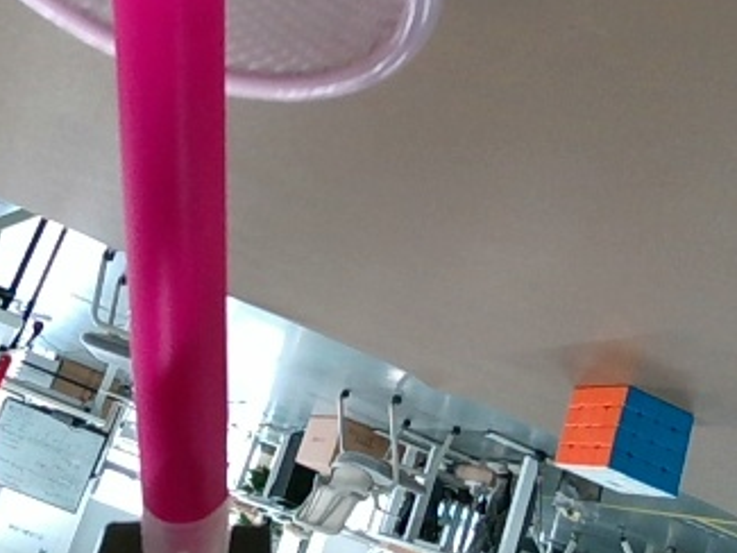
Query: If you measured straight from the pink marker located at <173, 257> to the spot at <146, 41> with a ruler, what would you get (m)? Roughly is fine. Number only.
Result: 0.03
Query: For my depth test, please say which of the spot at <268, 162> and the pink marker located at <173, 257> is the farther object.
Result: spot at <268, 162>
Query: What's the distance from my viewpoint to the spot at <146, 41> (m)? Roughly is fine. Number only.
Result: 0.11
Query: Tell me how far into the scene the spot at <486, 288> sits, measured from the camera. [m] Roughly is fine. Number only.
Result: 0.53
